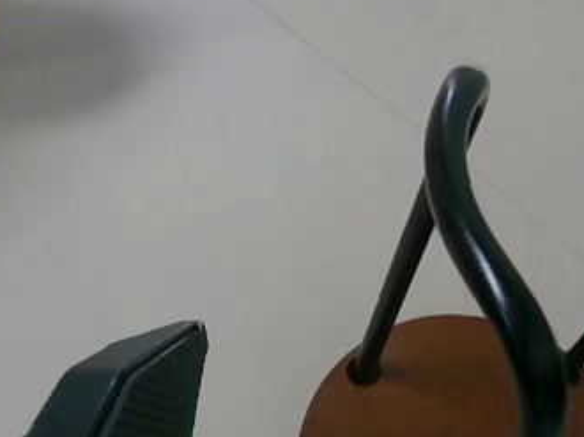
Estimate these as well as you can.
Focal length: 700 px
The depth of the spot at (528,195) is 28 centimeters.
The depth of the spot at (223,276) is 24 centimeters.
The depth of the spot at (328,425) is 20 centimeters.
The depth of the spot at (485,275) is 8 centimeters.
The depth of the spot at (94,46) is 31 centimeters.
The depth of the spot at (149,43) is 31 centimeters.
